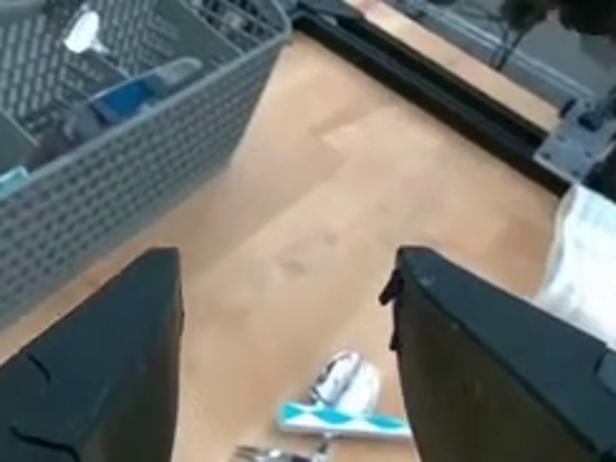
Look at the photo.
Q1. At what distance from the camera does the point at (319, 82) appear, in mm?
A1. 813mm

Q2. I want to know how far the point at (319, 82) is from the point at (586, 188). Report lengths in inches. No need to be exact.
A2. 11in

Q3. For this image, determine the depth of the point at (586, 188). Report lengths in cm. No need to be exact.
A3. 80cm

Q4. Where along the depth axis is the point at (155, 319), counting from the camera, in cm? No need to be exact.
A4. 9cm

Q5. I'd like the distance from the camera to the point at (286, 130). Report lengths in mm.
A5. 731mm

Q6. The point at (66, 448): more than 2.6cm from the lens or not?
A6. yes

